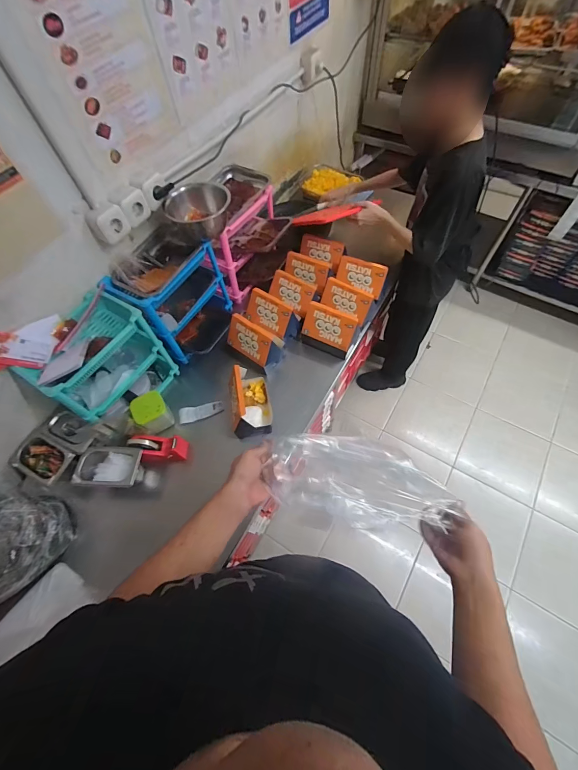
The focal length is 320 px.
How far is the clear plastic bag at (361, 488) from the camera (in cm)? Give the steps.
Edge pixels: (264, 478), (460, 502)
Physical size ≈ 36.1 cm
Size in the image = sqrt((460 - 264)^2 + (502 - 478)^2) = 197 px
Distance = focal length * physical size / size in the image = 320 * 36.1 / 197 = 58.6 cm
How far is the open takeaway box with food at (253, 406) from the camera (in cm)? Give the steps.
Edge pixels: (238, 364), (245, 438)
Physical size ≈ 22.6 cm
Size in the image = sqrt((245 - 238)^2 + (438 - 364)^2) = 74 px
Distance = focal length * physical size / size in the image = 320 * 22.6 / 74 = 97.7 cm
